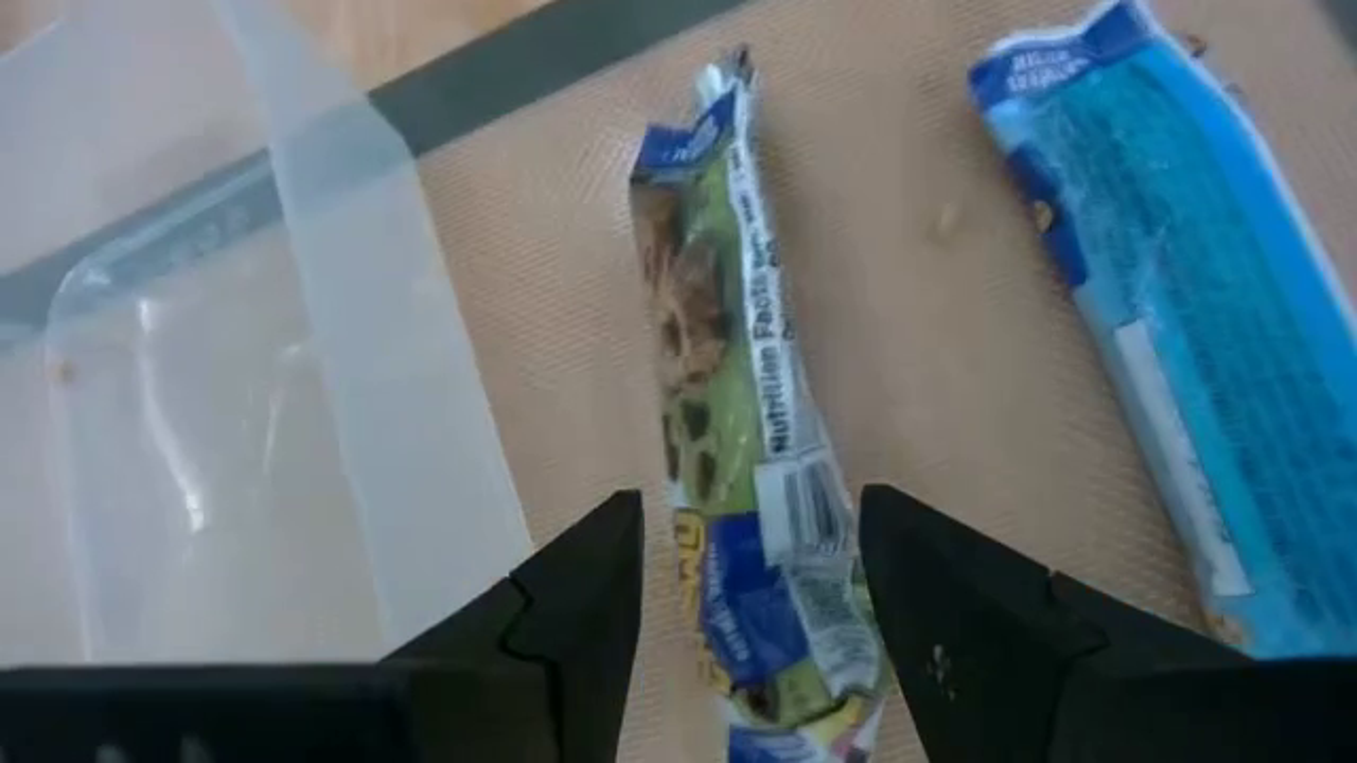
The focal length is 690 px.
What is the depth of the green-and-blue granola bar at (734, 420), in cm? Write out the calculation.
Actual size ≈ 2.8 cm
Opposite edges: (665, 436), (814, 402)
Size in pixels = √((814 − 665)² + (436 − 402)²) = 153 px
Distance = focal length × actual size / size in pixels = 690 × 2.8 / 153 = 12.6 cm
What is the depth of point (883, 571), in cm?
9.7
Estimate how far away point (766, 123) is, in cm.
15.5
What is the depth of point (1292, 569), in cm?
9.8
